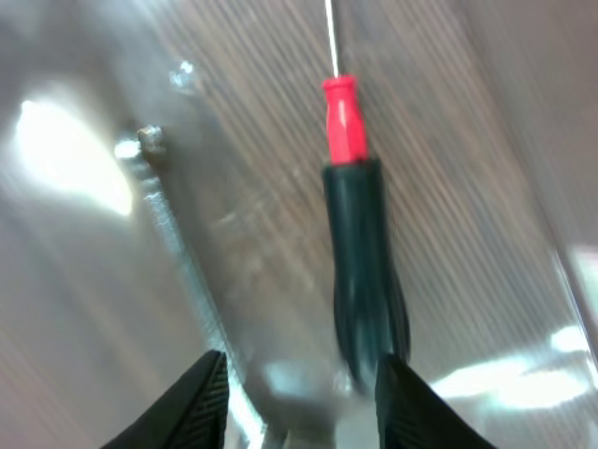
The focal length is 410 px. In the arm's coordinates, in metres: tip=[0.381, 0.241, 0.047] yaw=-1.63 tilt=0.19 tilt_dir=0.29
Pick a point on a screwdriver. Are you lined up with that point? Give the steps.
Screwdriver: at (371, 319)
Spot straight below the gripper: (312, 286)
Offset right in the picture ≈ 0.019 m
Offset up in the picture ≈ -0.003 m
Picture right, in the arm's axes = (cos(yaw), sin(yaw)) = (cos(-1.63), sin(-1.63)) = (-0.059, -0.998)
Picture up, in the arm's axes = (-sin(yaw), cos(yaw)) = (0.998, -0.059)
Move = offset right · picture right + offset up · picture up = 0.019 · (-0.059, -0.998) + (-0.003) · (0.998, -0.059) = (-0.004, -0.019) m
Goal = tip + move = (0.381, 0.241) + (-0.004, -0.019) = (0.377, 0.222) m
Distance to move = √((-0.004)² + (-0.019)²) = 0.019 m
Lined up (within 0.02 m)? 0.019 < 0.02, so yes
